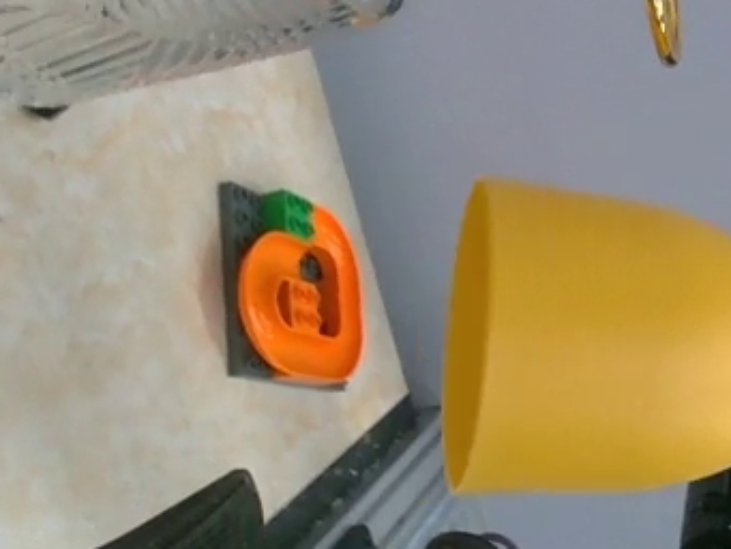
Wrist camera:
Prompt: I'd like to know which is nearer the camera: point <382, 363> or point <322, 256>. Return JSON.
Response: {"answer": "point <322, 256>"}

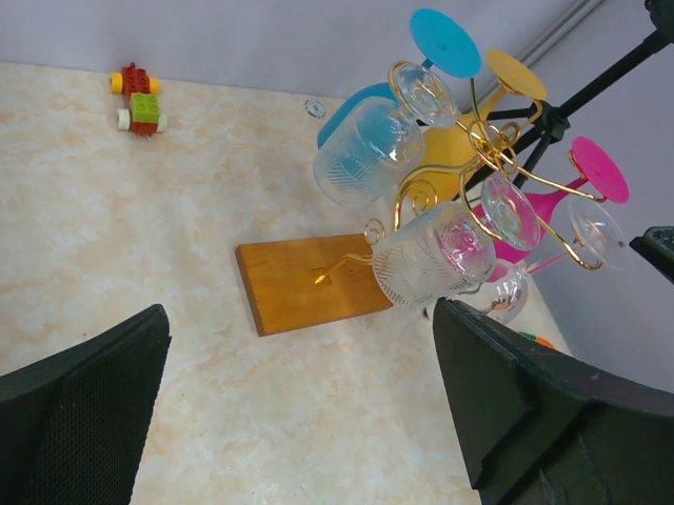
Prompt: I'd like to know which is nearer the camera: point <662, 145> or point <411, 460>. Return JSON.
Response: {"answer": "point <411, 460>"}

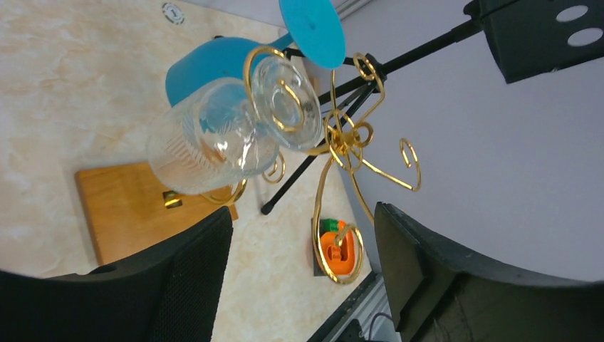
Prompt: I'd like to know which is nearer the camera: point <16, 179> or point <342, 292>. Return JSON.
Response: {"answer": "point <16, 179>"}

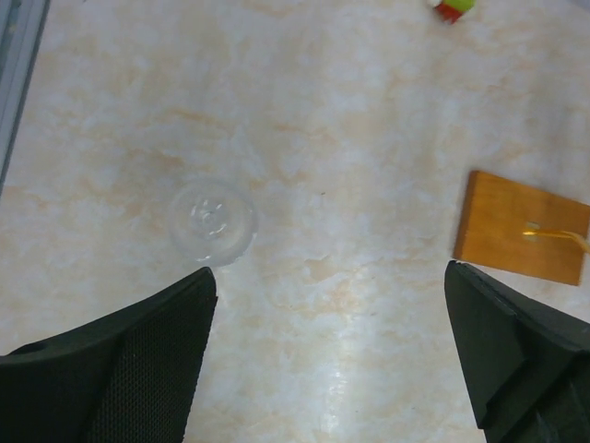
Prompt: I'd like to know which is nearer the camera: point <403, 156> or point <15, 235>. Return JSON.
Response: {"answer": "point <15, 235>"}

